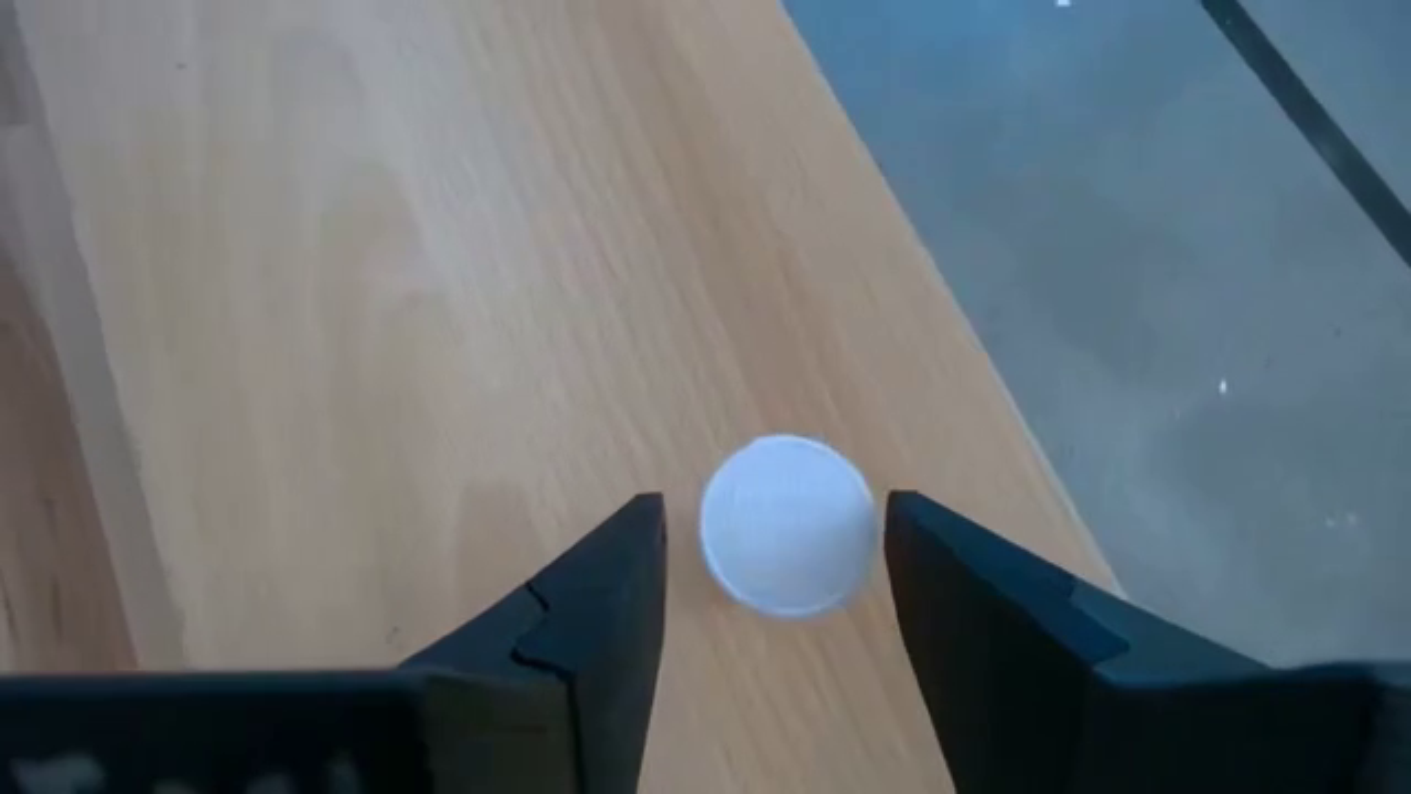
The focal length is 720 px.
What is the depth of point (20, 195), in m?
0.339
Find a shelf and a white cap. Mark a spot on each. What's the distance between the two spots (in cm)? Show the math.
Shelf: at (397, 331), depth ≈ 17.4 cm
White cap: at (785, 523), depth ≈ 10.3 cm
Difference across the image ≈ 9.5 cm
Depth difference = 17.4 - 10.3 = 7.1 cm
Straight-line distance = sqrt(difference across the image^2 + depth difference^2) = sqrt(9.5^2 + 7.1^2) = 11.9 cm
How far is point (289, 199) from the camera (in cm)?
18.2
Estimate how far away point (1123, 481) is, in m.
1.165
